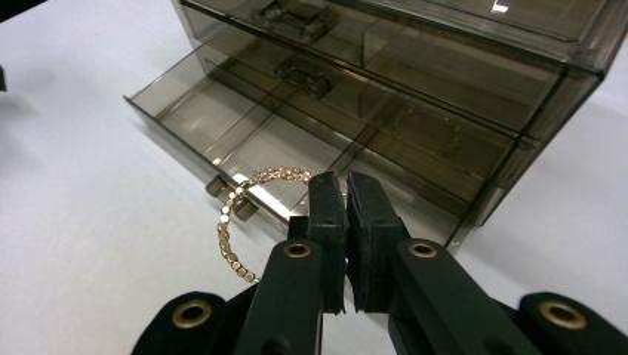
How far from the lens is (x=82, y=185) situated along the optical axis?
222 millimetres

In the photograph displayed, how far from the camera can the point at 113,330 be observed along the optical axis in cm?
16.6

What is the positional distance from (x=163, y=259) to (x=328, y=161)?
0.376 ft

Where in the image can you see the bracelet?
[228, 213]

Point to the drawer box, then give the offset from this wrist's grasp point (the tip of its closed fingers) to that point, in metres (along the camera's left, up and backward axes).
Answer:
[415, 96], offset (-0.036, 0.042, -0.028)

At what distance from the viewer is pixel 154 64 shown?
29.2cm

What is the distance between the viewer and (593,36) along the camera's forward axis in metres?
0.099

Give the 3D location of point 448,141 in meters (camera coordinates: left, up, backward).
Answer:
(-0.062, 0.016, -0.147)

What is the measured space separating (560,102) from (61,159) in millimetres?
301

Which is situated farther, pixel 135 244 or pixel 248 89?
pixel 248 89

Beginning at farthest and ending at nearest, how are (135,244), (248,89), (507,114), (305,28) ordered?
(248,89)
(135,244)
(305,28)
(507,114)

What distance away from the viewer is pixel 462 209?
171 mm

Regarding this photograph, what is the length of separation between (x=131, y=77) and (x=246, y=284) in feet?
0.736

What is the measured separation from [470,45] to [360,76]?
5.4 cm

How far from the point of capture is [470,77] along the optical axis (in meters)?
0.118

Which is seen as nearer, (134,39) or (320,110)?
(320,110)

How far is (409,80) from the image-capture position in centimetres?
13.7

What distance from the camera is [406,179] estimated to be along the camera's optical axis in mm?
189

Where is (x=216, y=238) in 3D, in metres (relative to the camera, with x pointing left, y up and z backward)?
(0.057, -0.036, -0.189)
